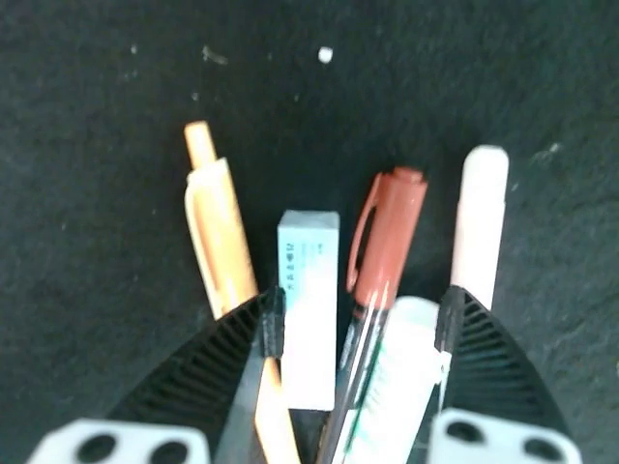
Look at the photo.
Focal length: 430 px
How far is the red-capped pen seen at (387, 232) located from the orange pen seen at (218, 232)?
It's about 0.050 m.
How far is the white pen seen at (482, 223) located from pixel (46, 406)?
It's about 0.157 m.
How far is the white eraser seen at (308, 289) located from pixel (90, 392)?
It's about 0.085 m.
